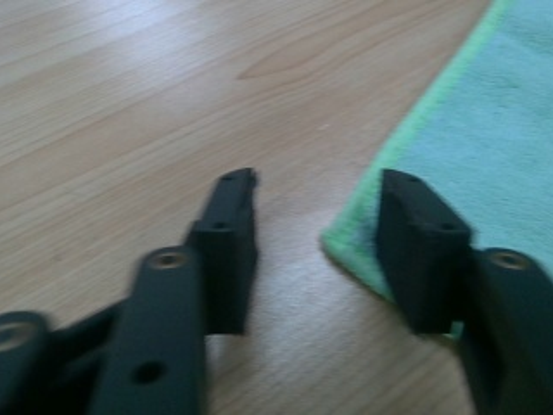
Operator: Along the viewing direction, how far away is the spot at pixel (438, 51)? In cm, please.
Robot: That's 15.0 cm.
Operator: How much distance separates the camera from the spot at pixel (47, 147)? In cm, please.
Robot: 12.8 cm, roughly.
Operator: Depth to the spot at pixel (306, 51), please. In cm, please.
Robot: It's roughly 15.0 cm from the lens.
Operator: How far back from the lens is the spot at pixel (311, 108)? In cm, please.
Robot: 13.6 cm, roughly.
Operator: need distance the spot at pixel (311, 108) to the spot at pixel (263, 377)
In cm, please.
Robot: Estimated: 9.1 cm.
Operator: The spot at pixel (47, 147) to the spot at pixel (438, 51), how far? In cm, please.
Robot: ~15.1 cm
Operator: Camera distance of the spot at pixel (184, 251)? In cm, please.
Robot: The spot at pixel (184, 251) sits about 7.5 cm away.
